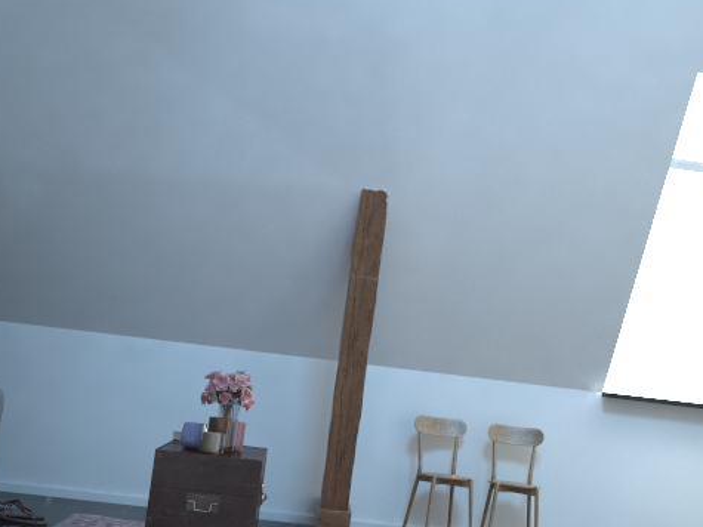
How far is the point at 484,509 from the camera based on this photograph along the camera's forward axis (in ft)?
24.8

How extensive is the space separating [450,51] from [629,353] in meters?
18.2

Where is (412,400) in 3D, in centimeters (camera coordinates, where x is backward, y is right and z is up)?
(-774, 36, -80)

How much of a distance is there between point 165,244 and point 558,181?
2190 mm

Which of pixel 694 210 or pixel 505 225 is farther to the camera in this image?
pixel 694 210

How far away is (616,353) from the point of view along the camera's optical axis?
8.01m

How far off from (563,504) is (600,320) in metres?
1.13

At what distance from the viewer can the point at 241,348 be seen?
7720 millimetres

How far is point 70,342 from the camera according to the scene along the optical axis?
7.69m

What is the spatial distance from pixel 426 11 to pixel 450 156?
84 centimetres

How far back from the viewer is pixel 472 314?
7497 mm

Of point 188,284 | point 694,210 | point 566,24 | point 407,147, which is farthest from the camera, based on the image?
point 694,210

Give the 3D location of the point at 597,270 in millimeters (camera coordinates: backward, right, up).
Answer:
(-7274, 1372, -37)

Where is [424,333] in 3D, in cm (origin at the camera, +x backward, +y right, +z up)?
(-759, 42, -41)

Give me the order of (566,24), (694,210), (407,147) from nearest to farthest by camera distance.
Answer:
(566,24) → (407,147) → (694,210)

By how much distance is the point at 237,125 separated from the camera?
6.85m

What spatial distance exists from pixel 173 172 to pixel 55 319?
1263 millimetres

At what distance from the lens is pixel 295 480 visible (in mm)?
7673

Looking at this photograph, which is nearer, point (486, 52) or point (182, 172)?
point (486, 52)

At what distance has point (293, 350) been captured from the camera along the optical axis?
771 centimetres

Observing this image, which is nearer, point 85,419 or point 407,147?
point 407,147

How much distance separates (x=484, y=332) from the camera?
7568 mm

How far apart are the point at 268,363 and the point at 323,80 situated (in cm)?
187
